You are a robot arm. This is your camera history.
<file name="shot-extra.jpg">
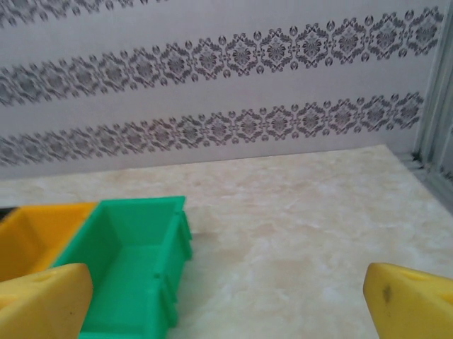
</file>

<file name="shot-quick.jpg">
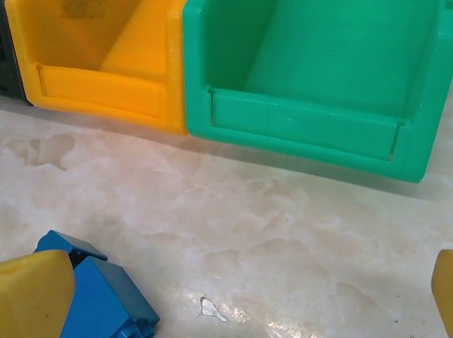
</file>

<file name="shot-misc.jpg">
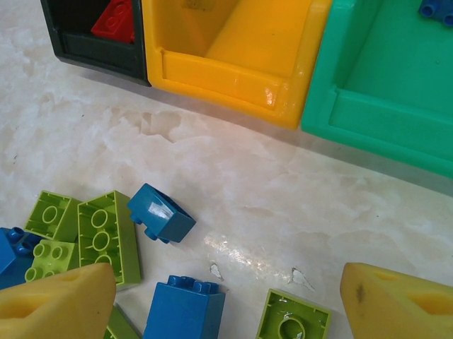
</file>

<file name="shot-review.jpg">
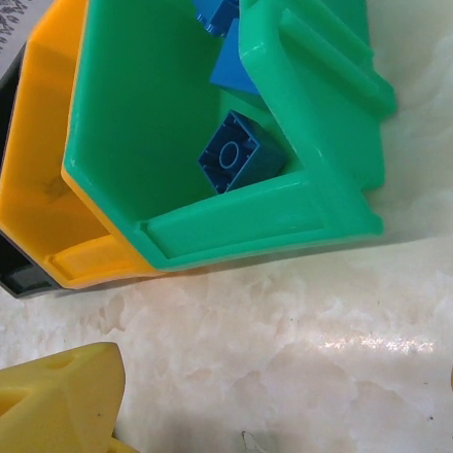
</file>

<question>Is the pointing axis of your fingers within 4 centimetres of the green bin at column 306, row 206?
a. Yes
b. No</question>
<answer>a. Yes</answer>
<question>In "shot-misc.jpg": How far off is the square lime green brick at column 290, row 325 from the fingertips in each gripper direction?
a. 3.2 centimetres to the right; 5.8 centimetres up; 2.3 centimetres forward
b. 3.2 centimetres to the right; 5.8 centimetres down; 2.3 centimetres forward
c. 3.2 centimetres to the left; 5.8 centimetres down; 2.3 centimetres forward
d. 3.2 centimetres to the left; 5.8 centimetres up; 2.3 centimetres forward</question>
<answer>b. 3.2 centimetres to the right; 5.8 centimetres down; 2.3 centimetres forward</answer>
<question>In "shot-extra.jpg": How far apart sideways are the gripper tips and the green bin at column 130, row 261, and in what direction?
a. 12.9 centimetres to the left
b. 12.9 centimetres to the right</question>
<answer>a. 12.9 centimetres to the left</answer>
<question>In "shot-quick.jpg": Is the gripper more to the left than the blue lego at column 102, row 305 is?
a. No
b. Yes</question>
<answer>a. No</answer>
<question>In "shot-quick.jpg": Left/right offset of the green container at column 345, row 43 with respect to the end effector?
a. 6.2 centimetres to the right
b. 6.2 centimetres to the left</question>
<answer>a. 6.2 centimetres to the right</answer>
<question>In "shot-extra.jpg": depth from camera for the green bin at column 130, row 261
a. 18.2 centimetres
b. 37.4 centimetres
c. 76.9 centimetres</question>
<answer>b. 37.4 centimetres</answer>
